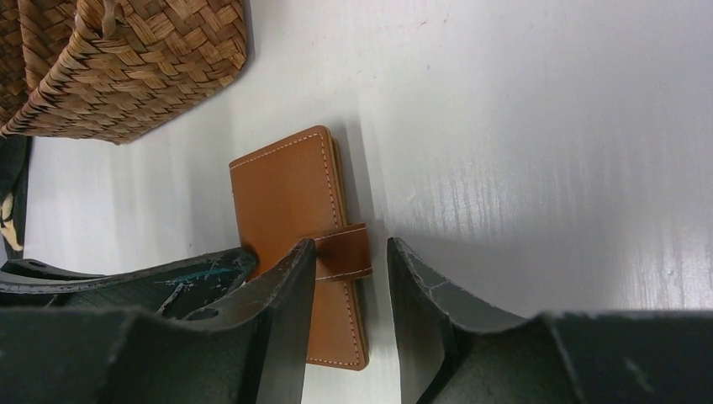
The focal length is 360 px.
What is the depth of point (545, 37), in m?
0.115
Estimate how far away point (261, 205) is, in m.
0.185
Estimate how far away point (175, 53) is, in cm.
17.4
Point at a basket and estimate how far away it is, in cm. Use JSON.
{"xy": [110, 65], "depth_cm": 17.1}
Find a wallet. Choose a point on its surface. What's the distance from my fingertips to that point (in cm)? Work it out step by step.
Where the fingertips would meet: at (350, 244), depth ≈ 15.0 cm
Wallet: at (286, 178), depth ≈ 17.4 cm
Forward = object depth − fingertip depth = 17.4 − 15.0 = 2.4 cm
Right of the fingertips ≈ -3.1 cm
Down from the fingertips ≈ -2.8 cm
Total distance = √(forward² + right² + down²) = √(2.4² + (-3.1)² + (-2.8)²) = 4.8 cm
